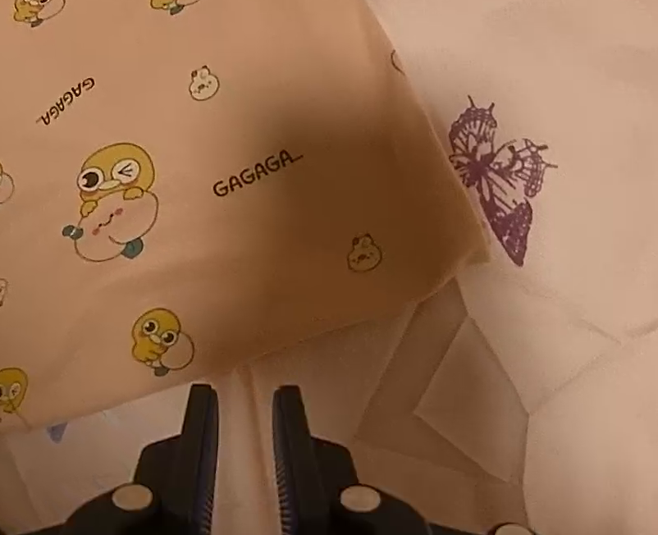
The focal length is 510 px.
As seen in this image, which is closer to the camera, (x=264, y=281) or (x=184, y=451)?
(x=184, y=451)

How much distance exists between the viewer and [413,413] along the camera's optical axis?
187 mm

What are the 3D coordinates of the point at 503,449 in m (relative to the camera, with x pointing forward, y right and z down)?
(0.184, 0.071, 0.071)

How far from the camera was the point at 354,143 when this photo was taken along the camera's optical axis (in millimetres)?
184

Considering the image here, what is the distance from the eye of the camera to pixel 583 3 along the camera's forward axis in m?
0.173

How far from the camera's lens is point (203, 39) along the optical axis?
186 millimetres

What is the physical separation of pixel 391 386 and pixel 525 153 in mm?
102

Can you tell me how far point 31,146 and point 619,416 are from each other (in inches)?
10.98

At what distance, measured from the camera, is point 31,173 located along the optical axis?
194 mm

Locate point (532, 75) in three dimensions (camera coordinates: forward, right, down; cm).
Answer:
(17.7, 8.2, -7.4)

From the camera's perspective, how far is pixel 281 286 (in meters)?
0.189

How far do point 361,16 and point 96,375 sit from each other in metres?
0.185

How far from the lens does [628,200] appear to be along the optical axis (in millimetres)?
176

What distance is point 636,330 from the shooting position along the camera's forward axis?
177 millimetres

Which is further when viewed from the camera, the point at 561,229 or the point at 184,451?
the point at 561,229

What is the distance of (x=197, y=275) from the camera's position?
0.192 meters

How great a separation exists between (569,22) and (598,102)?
0.115 ft

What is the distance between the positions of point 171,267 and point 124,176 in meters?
0.043

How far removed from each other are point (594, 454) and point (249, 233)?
0.553 ft

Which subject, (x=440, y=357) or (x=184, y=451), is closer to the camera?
(x=184, y=451)

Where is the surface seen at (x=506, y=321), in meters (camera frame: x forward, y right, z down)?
(0.183, 0.068, 0.020)
